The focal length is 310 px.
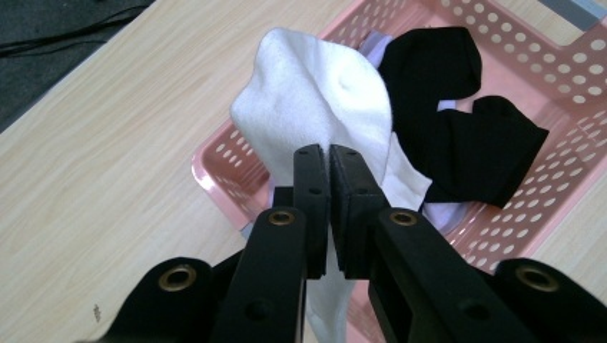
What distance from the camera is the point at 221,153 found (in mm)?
248

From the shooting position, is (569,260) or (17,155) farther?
(17,155)

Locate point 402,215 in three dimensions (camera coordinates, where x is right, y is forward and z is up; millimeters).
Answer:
(25, 77, -11)

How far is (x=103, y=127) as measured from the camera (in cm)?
32.6

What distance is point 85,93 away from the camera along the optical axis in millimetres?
335

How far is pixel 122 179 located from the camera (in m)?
0.314

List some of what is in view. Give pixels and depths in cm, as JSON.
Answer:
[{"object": "white sock", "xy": [315, 107], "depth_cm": 12.5}]

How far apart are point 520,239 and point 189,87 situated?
32.4 centimetres

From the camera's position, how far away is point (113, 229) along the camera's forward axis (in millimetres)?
304

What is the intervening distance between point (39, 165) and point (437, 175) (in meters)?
0.396

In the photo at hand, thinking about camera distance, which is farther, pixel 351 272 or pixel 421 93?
pixel 421 93

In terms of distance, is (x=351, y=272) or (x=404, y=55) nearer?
(x=351, y=272)

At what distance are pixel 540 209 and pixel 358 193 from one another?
208 millimetres

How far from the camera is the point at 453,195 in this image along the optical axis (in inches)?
10.40

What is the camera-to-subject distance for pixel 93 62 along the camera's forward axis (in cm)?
34.2

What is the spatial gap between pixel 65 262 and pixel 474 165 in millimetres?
393

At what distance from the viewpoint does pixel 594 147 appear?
0.753 ft

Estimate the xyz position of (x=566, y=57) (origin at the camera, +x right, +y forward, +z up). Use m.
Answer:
(0.225, 0.265, 0.098)
